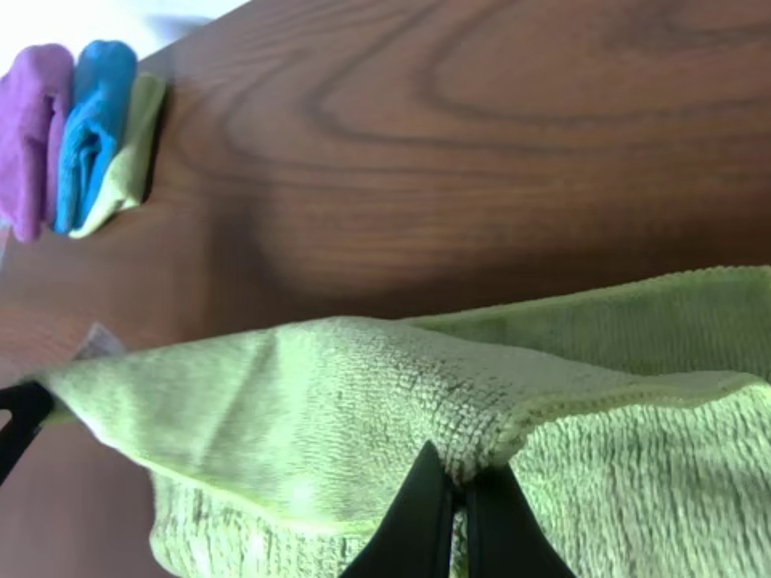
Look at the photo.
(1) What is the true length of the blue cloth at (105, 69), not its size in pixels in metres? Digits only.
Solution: 0.172
